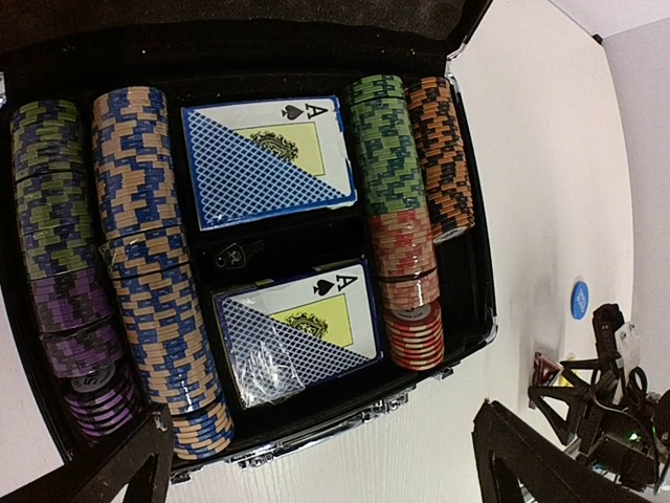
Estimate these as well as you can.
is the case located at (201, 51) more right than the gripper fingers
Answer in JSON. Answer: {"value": false}
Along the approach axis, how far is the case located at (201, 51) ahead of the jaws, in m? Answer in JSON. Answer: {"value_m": 0.119}
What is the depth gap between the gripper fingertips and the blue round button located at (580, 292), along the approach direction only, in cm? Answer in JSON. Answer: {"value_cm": 25.6}
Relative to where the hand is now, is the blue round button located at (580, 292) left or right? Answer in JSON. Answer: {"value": "right"}
